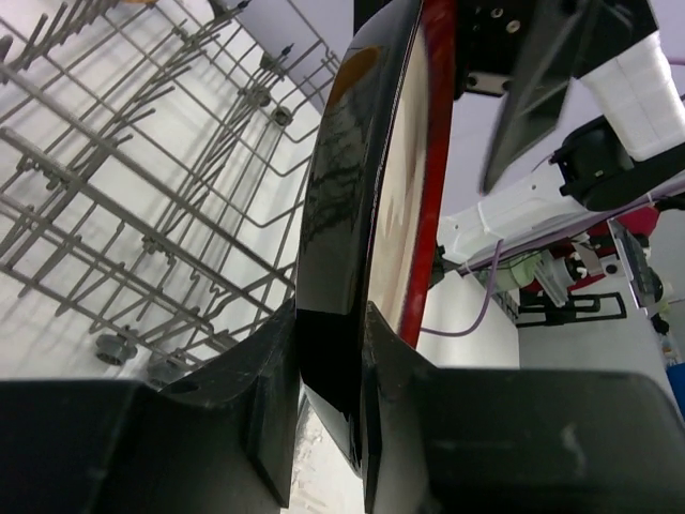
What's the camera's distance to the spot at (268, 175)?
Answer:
approx. 63.5 cm
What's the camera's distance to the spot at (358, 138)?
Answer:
approx. 12.3 cm
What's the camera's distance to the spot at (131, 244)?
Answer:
approx. 42.8 cm
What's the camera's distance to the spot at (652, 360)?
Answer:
approx. 194.9 cm
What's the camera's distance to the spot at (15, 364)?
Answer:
approx. 33.0 cm
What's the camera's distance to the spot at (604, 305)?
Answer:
approx. 211.0 cm
